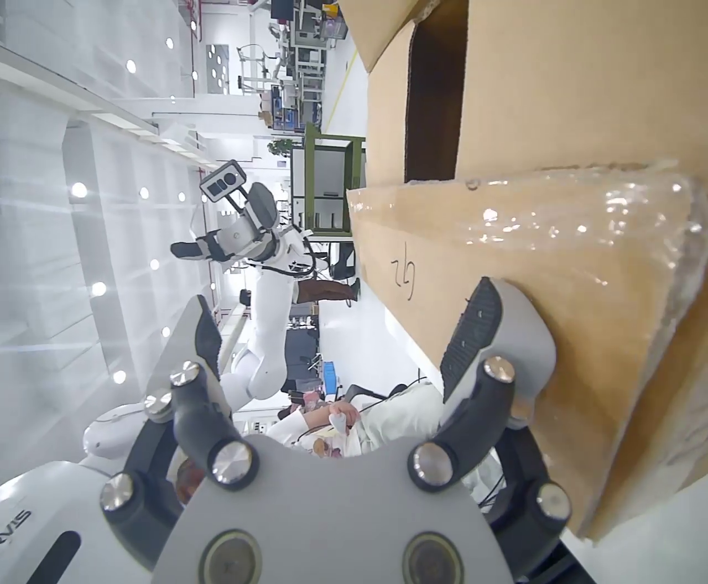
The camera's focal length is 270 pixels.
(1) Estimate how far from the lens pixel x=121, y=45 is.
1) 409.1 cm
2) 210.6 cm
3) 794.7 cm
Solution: 1)
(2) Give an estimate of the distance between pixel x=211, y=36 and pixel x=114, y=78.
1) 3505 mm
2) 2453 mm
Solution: 2)
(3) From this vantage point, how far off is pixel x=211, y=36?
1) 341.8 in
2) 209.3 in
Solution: 2)
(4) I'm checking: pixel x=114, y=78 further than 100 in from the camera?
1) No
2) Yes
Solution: 2)
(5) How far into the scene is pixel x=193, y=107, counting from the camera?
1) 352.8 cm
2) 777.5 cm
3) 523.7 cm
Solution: 3)
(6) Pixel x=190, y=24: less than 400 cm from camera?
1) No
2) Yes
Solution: 1)
